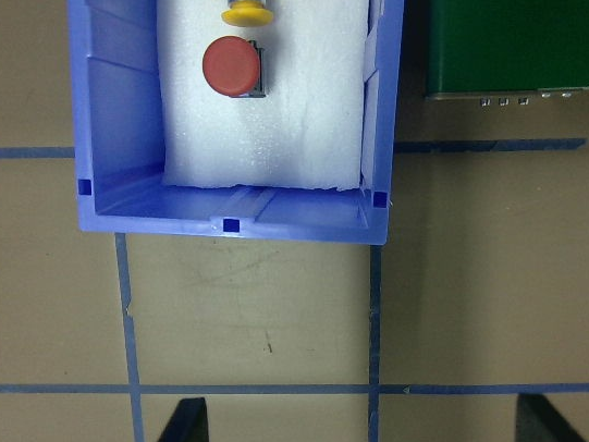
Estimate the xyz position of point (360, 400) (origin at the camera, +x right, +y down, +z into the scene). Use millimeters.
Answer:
(66, 179, 499)

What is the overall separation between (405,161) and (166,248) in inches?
9.31

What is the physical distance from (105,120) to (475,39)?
0.263m

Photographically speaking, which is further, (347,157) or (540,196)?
(540,196)

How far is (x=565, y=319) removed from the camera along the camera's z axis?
46.9 cm

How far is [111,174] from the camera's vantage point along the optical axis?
0.354m

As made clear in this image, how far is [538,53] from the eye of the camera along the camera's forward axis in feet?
1.167

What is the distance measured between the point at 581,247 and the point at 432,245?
0.451 feet

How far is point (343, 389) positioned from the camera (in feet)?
1.632

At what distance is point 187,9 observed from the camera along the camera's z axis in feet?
1.335

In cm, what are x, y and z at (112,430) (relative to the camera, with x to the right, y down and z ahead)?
(-18.7, 21.6, 52.5)

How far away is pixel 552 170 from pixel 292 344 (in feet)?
0.953

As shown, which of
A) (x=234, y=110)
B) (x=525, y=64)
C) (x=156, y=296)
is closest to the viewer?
(x=525, y=64)

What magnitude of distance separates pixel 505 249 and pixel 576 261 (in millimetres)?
67

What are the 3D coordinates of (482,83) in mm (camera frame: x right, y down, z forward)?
(137, -100, 362)

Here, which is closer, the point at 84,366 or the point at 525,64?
the point at 525,64

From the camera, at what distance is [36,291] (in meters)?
0.500

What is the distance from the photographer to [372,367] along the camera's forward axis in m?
0.491

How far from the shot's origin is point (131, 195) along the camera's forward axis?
0.381 meters

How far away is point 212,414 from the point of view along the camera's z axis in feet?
1.685

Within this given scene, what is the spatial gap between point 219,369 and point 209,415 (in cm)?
5.2

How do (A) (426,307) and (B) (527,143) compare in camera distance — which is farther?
(A) (426,307)

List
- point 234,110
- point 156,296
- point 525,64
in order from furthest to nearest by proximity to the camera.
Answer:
1. point 156,296
2. point 234,110
3. point 525,64
